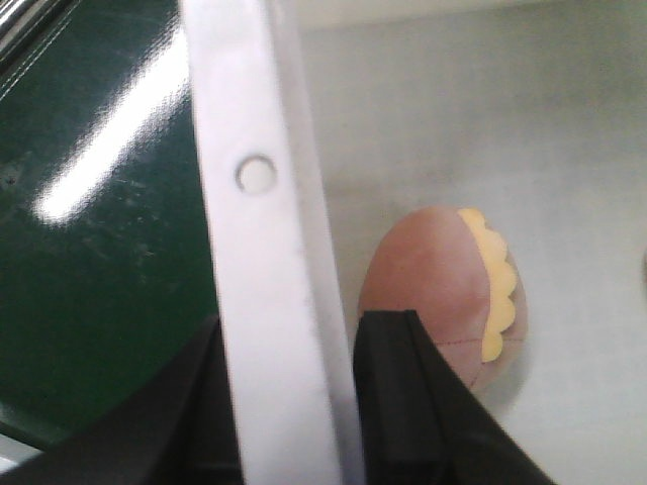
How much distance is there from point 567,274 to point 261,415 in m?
0.26

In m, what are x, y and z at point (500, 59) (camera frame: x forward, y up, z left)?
(0.305, 0.098, -0.115)

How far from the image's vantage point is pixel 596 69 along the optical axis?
1.035 ft

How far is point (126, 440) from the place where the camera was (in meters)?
0.06

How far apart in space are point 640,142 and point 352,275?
18.3cm

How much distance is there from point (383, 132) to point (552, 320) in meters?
0.14

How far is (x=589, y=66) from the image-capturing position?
1.031 ft

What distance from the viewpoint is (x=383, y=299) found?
0.22 m

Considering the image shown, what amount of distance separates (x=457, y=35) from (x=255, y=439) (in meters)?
0.29

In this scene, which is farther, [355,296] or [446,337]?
[355,296]

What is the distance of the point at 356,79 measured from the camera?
0.972 ft

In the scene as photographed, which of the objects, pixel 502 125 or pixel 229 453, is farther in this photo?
pixel 502 125

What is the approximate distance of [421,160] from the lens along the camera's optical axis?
283 mm

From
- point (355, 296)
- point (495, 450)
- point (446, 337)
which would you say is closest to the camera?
point (495, 450)

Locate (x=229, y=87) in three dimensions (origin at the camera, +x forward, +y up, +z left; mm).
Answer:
(76, 20, 13)

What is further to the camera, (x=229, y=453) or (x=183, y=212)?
(x=183, y=212)

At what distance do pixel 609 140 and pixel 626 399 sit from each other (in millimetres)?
153

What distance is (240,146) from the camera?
0.07 meters

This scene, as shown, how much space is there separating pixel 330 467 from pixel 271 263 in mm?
30

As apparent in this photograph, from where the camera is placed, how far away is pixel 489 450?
67 millimetres

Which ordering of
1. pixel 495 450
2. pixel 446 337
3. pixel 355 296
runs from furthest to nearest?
pixel 355 296 → pixel 446 337 → pixel 495 450

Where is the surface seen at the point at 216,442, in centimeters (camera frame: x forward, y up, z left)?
(7.3, -3.2, 1.4)

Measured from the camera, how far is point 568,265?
283 millimetres
